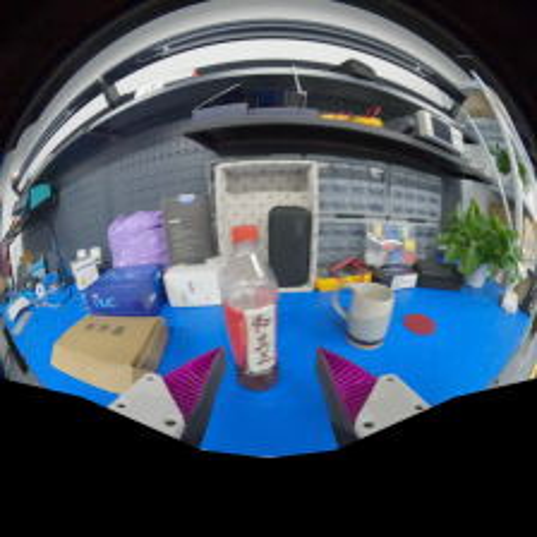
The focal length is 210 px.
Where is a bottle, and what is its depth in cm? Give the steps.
Position in the image: (250, 308)
Edges: (224, 308), (276, 308)
Span in the image = 276 - 224 = 52 px
Physical span ≈ 5.8 cm
Distance from the camera = focal length × physical span / span in the image = 210 × 5.8 / 52 = 23.4 cm
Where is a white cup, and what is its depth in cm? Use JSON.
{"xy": [367, 312], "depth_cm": 31.3}
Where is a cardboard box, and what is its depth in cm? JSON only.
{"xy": [109, 351], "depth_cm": 23.5}
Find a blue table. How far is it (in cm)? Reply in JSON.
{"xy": [288, 408], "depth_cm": 23.7}
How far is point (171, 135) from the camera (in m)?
0.623
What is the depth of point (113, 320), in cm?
32.4
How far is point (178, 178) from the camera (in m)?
0.686
